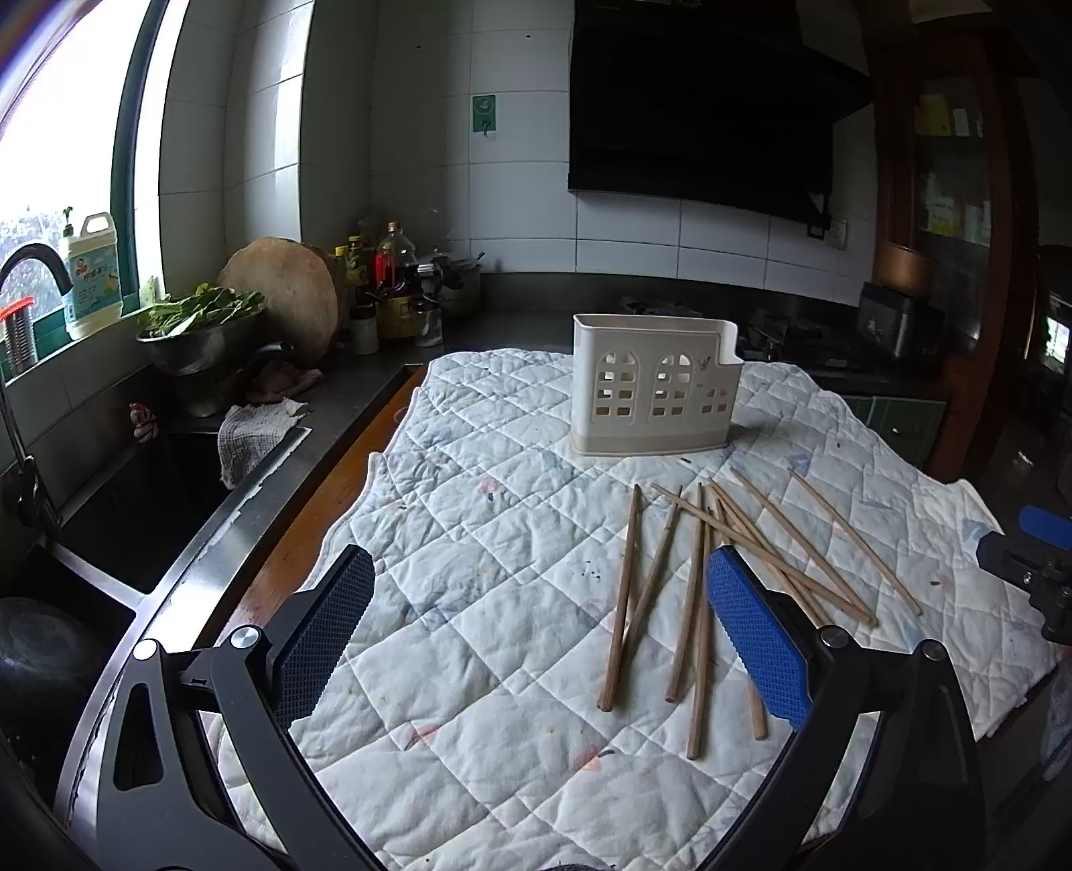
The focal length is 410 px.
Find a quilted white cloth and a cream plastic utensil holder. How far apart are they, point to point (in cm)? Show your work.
Quilted white cloth: pixel (459, 736), depth ≈ 18.0 cm
Cream plastic utensil holder: pixel (653, 382), depth ≈ 40.7 cm
Gap across the image ≈ 27.0 cm
Depth gap = 40.7 − 18.0 = 22.7 cm
Distance = √(gap across the image² + depth gap²) = √(27.0² + 22.7²) = 35.3 cm
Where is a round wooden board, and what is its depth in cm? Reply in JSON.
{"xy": [295, 283], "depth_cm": 65.5}
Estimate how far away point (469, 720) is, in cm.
19.0
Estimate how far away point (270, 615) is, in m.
0.248
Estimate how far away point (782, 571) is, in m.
0.277
